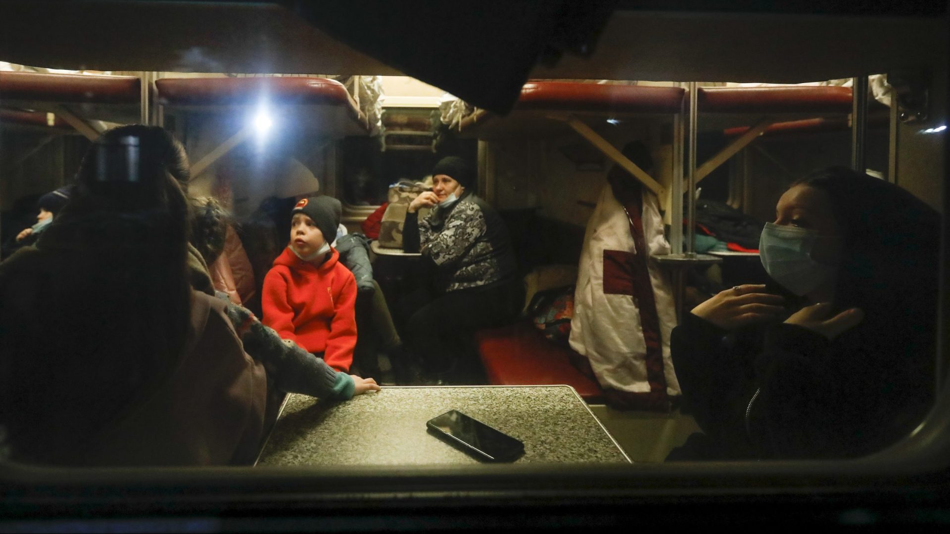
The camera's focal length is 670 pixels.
Of the seat cushion located at (531, 360) and the white face mask located at (796, 256), the one with the larger depth is the seat cushion.
A string stretched from the white face mask located at (796, 256) to the black trousers located at (458, 325) would measure 1.75 metres.
Taking depth into account, the woman wearing blue surgical mask located at (819, 330) and the camouflage bag located at (399, 212) are 2.23 metres apart.
A straight line from point (893, 314) to the seat cushion located at (531, 360) would be 1.80 metres long.
Measured from the camera, the black trousers located at (458, 325) is 3.11 metres away.
For the camouflage bag located at (399, 212) versus the woman wearing blue surgical mask located at (819, 330), closer to the camera is the woman wearing blue surgical mask.
The z-distance from the camera to point (15, 449) is 1.28 metres.
The depth of point (784, 246) is 1.63 metres.
